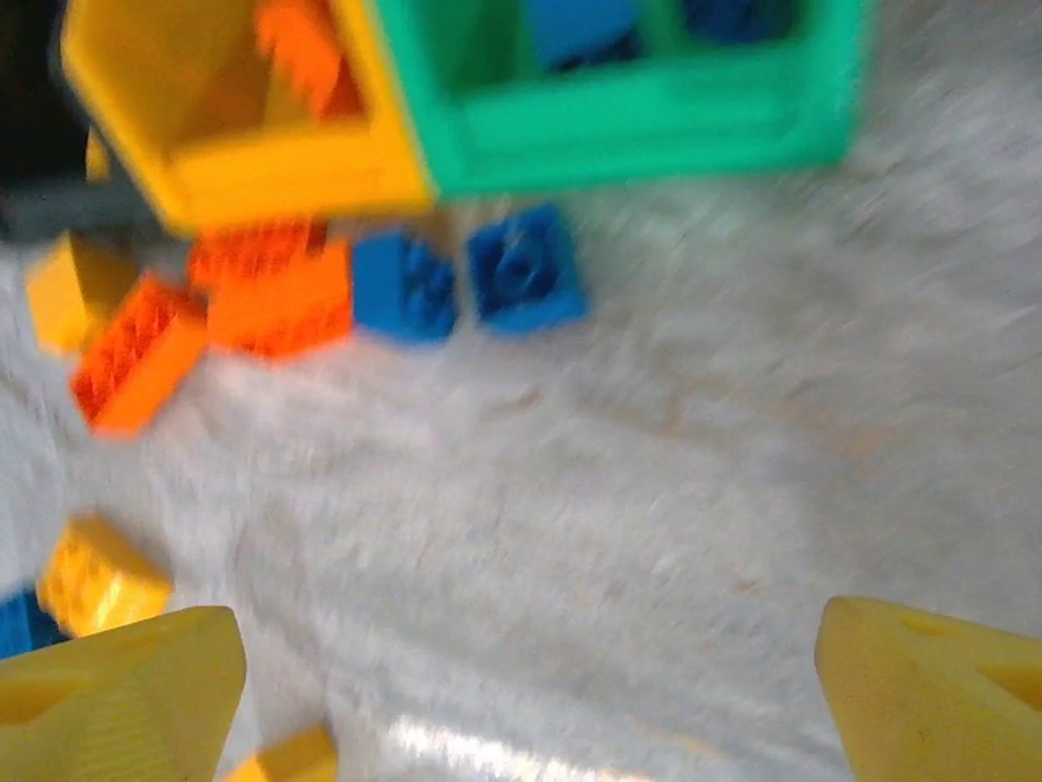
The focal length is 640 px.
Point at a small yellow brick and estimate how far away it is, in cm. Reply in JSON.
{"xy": [305, 758], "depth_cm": 20.9}
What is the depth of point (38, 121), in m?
0.307
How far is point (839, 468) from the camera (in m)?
0.173
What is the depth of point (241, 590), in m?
0.247
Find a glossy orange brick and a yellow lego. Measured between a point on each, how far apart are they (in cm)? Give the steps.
Glossy orange brick: at (132, 370), depth ≈ 26.2 cm
Yellow lego: at (100, 585), depth ≈ 24.9 cm
Difference in the image plane ≈ 8.6 cm
Depth difference = 26.2 − 24.9 = 1.3 cm
Distance = √(difference in the image plane² + depth difference²) = √(8.6² + 1.3²) = 8.7 cm
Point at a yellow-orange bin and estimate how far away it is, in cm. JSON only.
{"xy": [165, 106], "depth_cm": 23.6}
